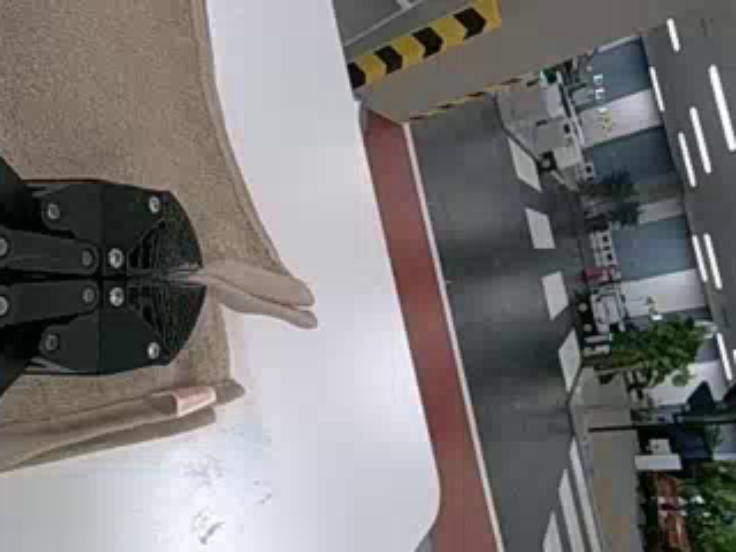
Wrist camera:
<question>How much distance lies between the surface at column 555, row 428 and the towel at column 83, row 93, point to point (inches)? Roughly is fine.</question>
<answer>220</answer>
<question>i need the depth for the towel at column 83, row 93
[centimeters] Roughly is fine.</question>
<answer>27</answer>
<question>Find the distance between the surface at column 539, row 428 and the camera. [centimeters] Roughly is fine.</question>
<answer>459</answer>
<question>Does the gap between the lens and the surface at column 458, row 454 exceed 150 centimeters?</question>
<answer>Yes</answer>
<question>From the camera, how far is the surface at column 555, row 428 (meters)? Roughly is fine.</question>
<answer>5.17</answer>
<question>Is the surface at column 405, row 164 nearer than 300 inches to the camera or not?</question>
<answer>Yes</answer>
